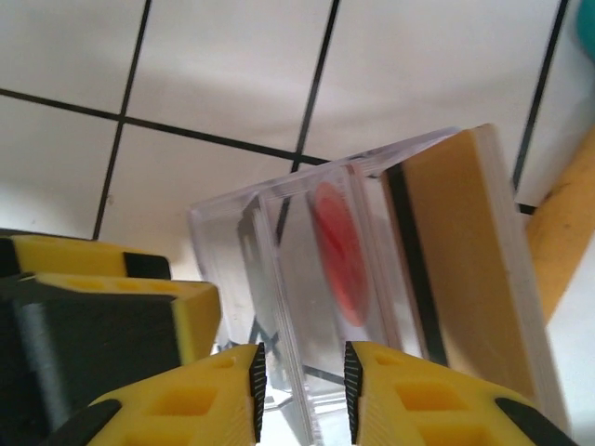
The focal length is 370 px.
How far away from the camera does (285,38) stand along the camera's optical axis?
0.596ft

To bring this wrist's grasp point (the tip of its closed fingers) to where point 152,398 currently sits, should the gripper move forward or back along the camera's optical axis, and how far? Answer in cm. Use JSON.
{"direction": "back", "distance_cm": 2.8}

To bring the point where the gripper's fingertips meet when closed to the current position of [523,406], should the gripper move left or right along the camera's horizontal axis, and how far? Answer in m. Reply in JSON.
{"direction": "right", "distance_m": 0.035}

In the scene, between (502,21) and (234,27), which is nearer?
(502,21)

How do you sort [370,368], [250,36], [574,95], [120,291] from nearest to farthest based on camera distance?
[370,368] → [120,291] → [574,95] → [250,36]

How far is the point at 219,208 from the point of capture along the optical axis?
0.188 meters

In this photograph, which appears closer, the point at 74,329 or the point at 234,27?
the point at 74,329

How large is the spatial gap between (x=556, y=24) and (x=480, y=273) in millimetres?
135

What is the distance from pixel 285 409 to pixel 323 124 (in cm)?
14.1

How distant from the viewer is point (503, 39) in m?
0.165

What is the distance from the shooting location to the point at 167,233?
0.193 metres

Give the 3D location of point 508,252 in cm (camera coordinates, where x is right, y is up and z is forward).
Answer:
(5.3, -0.6, 9.2)

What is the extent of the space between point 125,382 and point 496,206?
0.109 meters

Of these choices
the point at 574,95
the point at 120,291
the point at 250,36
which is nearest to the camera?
the point at 120,291

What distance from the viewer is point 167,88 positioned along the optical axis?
19.3cm

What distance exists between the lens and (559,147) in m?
0.161

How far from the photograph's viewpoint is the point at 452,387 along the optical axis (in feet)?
0.220

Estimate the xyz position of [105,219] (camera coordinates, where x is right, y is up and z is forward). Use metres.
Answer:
(-0.105, 0.004, 0.199)

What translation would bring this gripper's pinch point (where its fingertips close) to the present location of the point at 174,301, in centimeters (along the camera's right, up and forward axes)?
(-3.8, 1.2, 1.5)

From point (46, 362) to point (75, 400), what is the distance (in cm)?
1.2

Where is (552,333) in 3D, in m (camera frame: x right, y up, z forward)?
(0.114, -0.047, 0.162)

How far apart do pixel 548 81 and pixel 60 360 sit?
0.684 feet

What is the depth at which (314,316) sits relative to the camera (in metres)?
0.180

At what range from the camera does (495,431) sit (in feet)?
0.178

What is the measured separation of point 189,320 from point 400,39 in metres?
0.155

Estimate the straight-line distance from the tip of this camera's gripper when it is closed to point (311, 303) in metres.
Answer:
0.088

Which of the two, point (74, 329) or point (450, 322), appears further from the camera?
point (450, 322)
